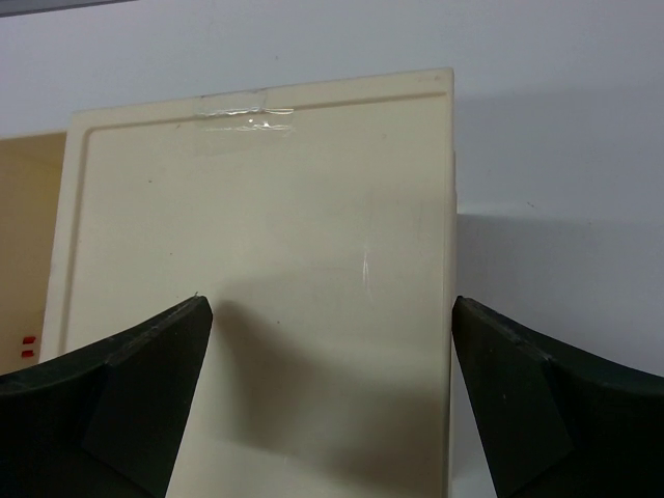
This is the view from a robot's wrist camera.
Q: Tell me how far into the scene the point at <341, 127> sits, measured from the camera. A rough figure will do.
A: Estimated at 6 in.
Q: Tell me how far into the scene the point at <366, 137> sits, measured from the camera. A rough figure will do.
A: Estimated at 5 in.
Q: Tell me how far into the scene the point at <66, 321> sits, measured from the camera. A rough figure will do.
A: Estimated at 7 in.
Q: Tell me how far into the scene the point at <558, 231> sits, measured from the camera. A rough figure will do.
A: Estimated at 13 in.
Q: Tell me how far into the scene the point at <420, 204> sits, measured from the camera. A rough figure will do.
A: Estimated at 5 in.
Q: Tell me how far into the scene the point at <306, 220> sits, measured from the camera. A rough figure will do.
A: Estimated at 6 in.
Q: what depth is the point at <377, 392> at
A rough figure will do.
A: The depth is 5 in.
